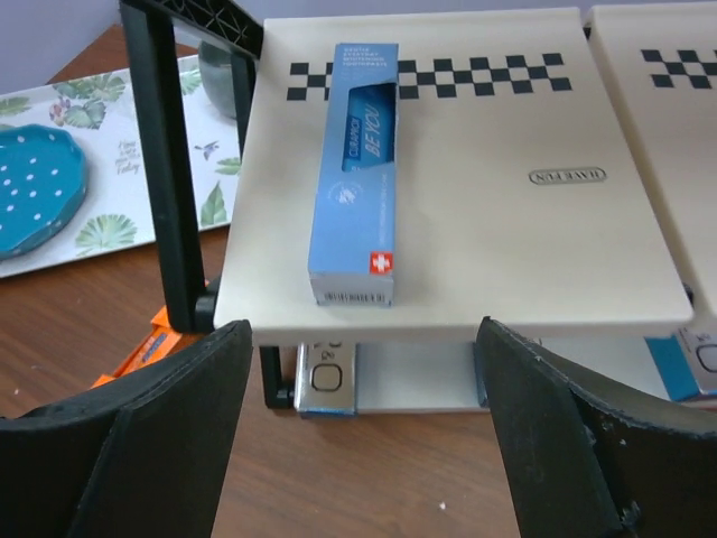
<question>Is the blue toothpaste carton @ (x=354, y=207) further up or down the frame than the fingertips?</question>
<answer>Up.</answer>
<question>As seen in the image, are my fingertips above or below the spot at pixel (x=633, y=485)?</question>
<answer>Above.</answer>
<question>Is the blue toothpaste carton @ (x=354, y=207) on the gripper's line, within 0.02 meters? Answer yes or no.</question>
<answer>yes</answer>
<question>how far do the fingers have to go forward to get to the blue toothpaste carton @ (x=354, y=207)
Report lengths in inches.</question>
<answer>Approximately 2.7 inches.</answer>
